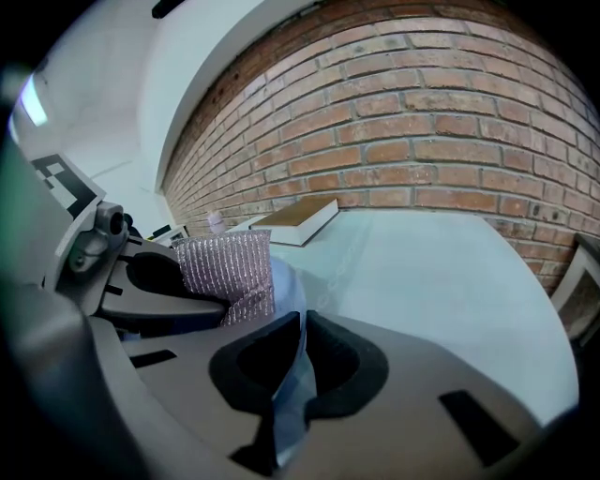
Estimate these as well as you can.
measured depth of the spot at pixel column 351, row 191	0.38 m.
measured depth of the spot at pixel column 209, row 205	0.88 m.
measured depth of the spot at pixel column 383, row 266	0.17 m.
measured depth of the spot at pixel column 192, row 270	0.10 m.
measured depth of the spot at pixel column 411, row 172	0.28 m.
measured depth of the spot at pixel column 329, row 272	0.19 m.
